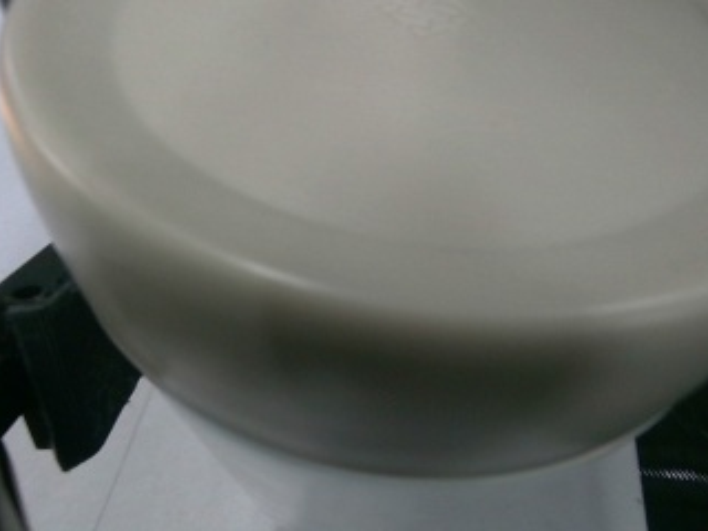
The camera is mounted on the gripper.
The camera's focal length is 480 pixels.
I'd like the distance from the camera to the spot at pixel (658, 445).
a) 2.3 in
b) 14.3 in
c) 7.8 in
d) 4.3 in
c
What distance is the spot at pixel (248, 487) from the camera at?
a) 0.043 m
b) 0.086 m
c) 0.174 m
c
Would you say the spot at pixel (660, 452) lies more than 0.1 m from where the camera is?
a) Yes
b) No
a
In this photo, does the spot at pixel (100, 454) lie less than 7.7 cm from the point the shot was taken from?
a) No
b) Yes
a
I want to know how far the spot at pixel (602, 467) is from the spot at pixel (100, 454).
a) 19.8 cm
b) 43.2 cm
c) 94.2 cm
a
